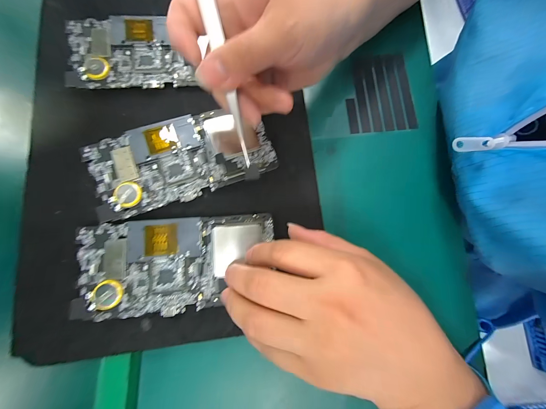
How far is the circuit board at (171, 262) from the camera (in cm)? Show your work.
Edge pixels: (76, 253), (273, 239)
True span ≈ 16.1 cm
Apparent span = sqrt((273 - 76)^2 + (253 - 239)^2) = 197 px
Focal length ≈ 230 px
Distance from the camera = focal length * true span / apparent span = 230 * 16.1 / 197 = 18.8 cm
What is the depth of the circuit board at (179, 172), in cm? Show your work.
Edge pixels: (95, 192), (271, 143)
True span ≈ 16.4 cm
Apparent span = sqrt((271 - 95)^2 + (192 - 143)^2) = 183 px
Distance from the camera = focal length * true span / apparent span = 230 * 16.4 / 183 = 20.6 cm
